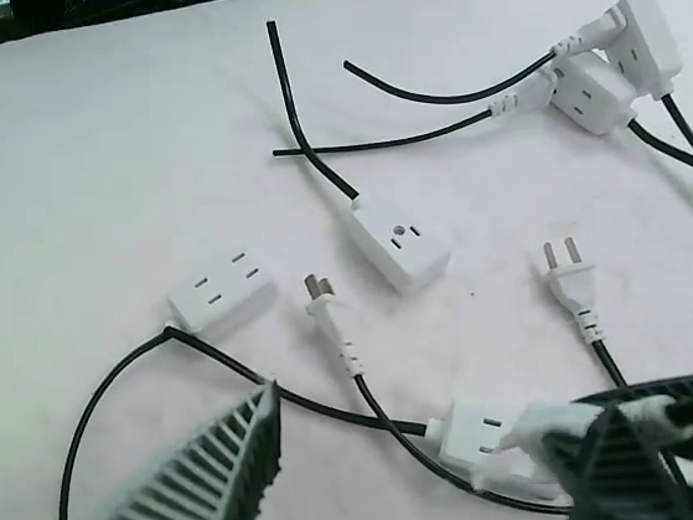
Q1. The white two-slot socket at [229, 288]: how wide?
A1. The white two-slot socket at [229, 288]: about 4.8 cm.

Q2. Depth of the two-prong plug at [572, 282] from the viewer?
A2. Close to 27.2 cm.

